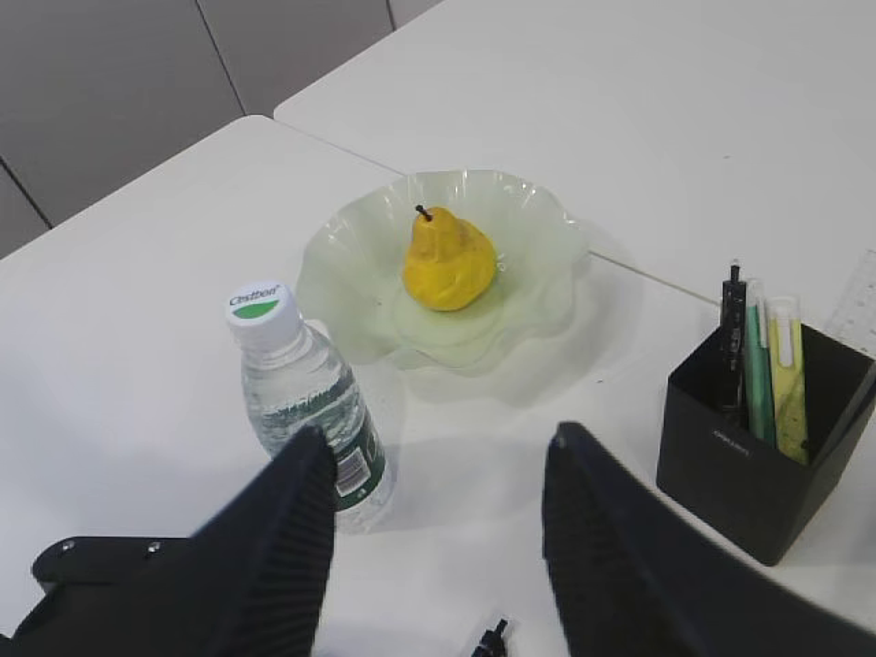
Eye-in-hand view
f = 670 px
[request] To have a horizontal scan of the image reach the yellow pear before the bottle at pixel (299, 383), should it begin at the left or right edge?
(A) right (B) left
[reply] A
[request] Suppose a radar at the camera lens pinged once. Would the echo off the bottle at pixel (299, 383) arrive before the echo off the yellow pear?
(A) yes (B) no
[reply] A
[request] If the bottle at pixel (299, 383) were in the middle of the frame, which direction, left or right, would the camera turn to put the yellow pear there instead?
(A) left (B) right
[reply] B
